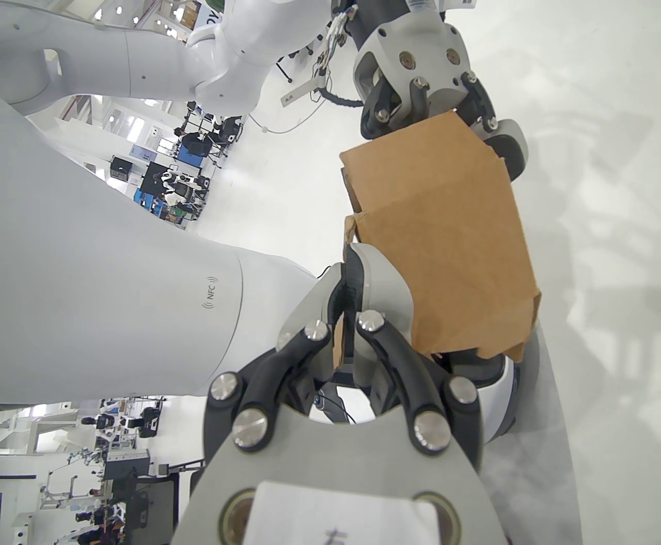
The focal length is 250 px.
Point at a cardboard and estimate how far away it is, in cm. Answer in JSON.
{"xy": [432, 197], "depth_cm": 12.2}
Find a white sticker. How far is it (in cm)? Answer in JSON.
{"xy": [285, 513], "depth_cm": 4.4}
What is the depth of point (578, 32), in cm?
26.7
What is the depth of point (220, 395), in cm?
6.6
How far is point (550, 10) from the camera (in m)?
0.296
